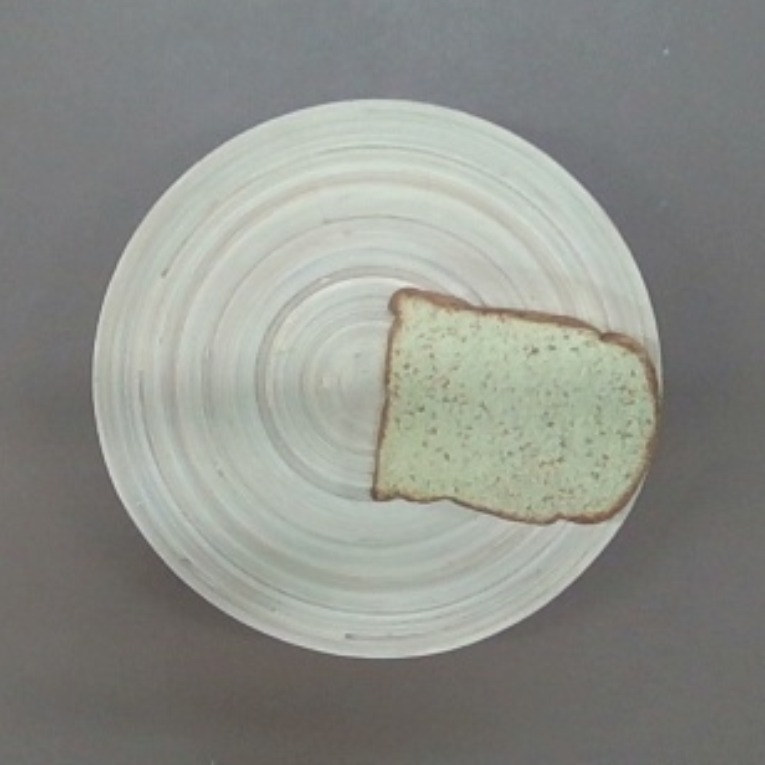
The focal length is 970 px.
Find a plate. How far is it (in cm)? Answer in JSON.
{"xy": [244, 324], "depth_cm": 52.4}
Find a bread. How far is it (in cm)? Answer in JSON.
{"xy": [520, 416], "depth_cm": 49.8}
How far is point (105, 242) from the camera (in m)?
0.530
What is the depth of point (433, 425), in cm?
51.4
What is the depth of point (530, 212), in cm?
48.3
